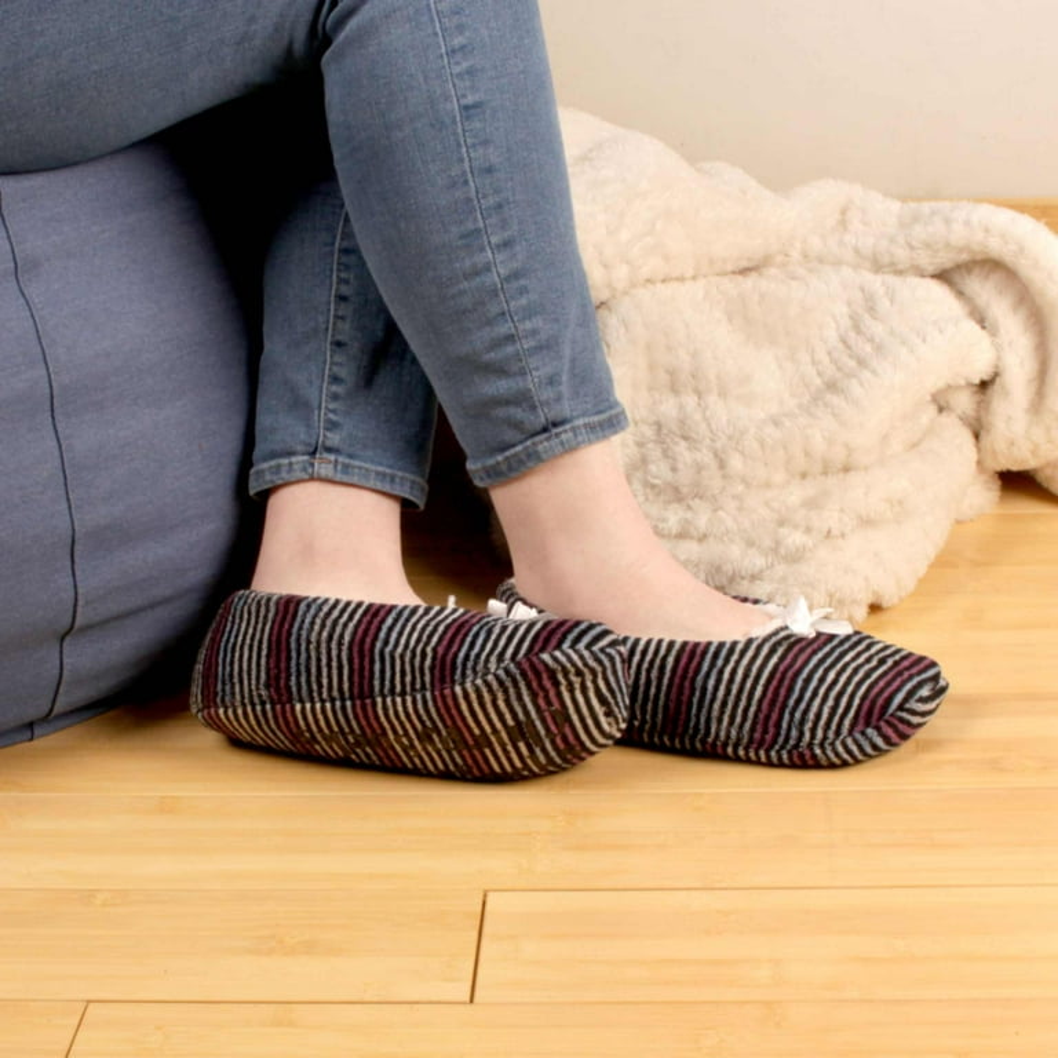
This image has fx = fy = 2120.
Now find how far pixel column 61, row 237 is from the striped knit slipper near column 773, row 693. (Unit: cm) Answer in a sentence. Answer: The distance separating the striped knit slipper near column 773, row 693 and pixel column 61, row 237 is roughly 43.6 cm.
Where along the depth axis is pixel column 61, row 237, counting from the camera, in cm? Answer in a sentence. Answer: The distance from the camera to pixel column 61, row 237 is 109.8 cm.
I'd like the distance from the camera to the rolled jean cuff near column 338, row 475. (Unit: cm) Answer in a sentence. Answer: The rolled jean cuff near column 338, row 475 is at a depth of 114.9 cm.
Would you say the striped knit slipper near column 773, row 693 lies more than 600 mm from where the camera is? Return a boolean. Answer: True
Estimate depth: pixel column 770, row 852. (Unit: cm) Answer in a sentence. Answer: From where the picture was taken, pixel column 770, row 852 is about 103.6 cm away.
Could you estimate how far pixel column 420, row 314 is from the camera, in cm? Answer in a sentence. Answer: Measured from the camera, pixel column 420, row 314 is 105.6 cm away.
